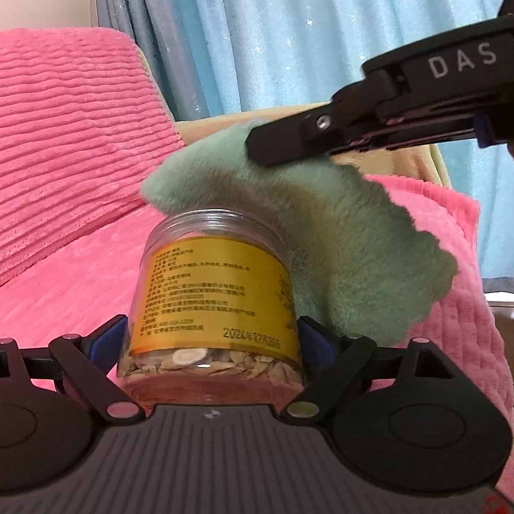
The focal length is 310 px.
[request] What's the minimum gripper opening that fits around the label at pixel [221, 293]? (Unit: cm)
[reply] My estimate is 6.0 cm.
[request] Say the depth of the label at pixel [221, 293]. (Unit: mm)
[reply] Somewhere near 105 mm.
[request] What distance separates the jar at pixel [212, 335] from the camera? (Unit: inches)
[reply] Depth: 3.7 in.
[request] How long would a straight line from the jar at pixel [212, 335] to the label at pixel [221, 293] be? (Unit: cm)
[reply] I'd say 1.6 cm.
